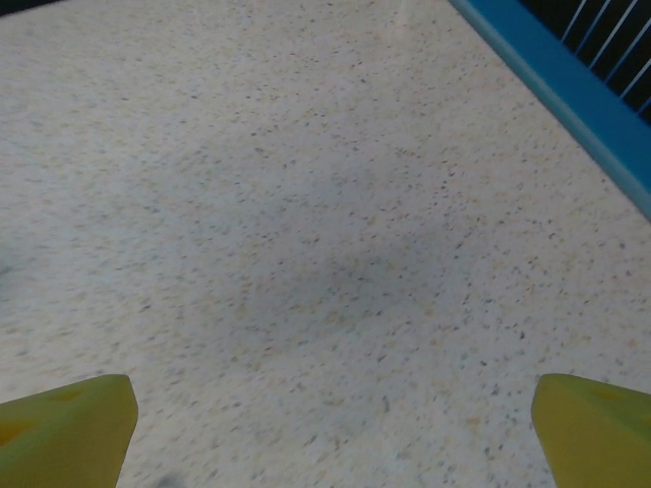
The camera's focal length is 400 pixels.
Input: the depth at the point at (206, 106)? No need to be exact.
Output: approximately 31 cm
Input: Along the viewing direction, how far away is the point at (614, 294)? No need to be exact.
Output: approximately 23 cm
Input: Estimate the camera's range to the point at (545, 190). No need to be exact.
Output: approximately 26 cm
Input: How much farther from the viewer is the point at (57, 302) than the point at (453, 408)? No need to be exact.
Output: approximately 4 cm
Input: What's the distance from my viewpoint to the point at (449, 361)? No need to be exact.
Output: approximately 22 cm
